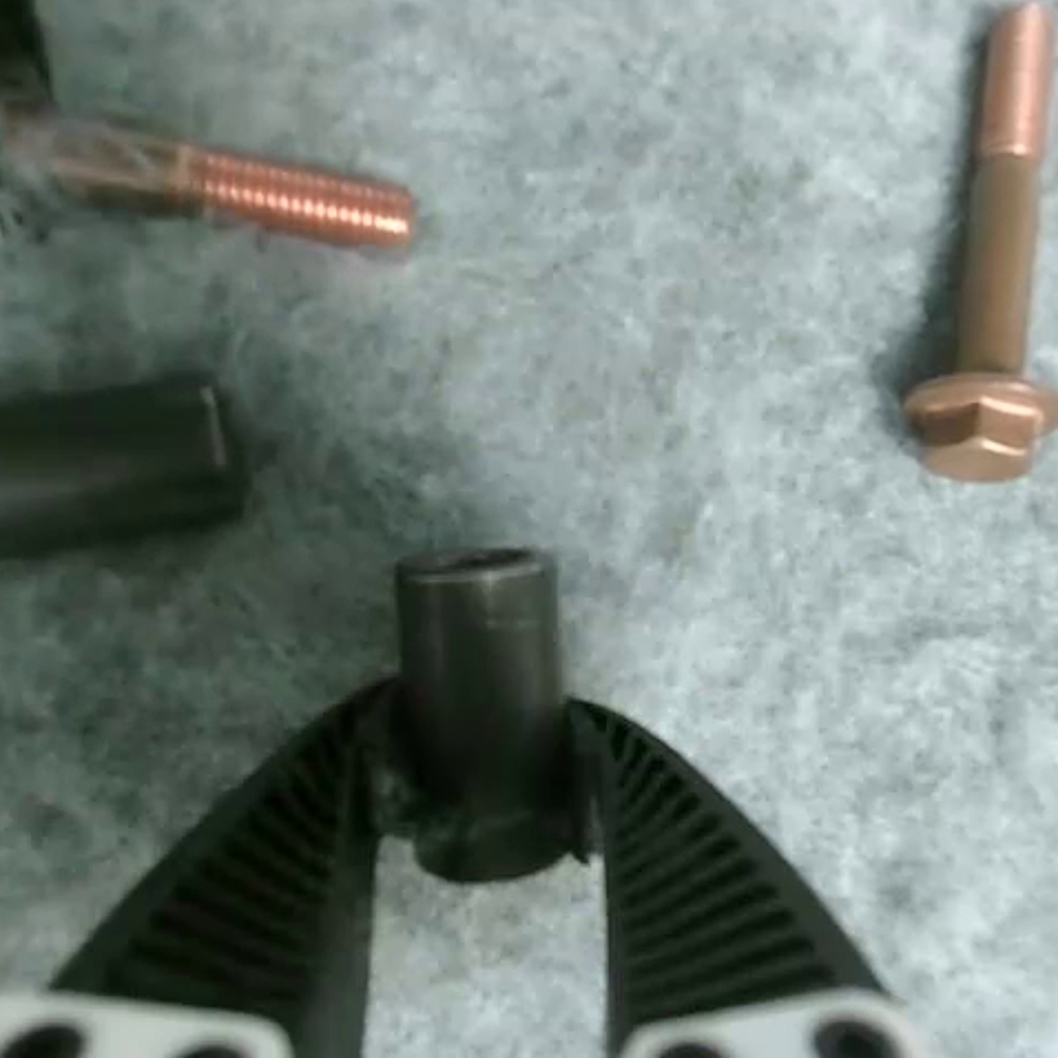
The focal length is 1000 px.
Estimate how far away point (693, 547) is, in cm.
13.8
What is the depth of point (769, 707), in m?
0.137
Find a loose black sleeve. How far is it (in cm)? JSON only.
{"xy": [65, 465], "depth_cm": 11.3}
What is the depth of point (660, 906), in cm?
9.0
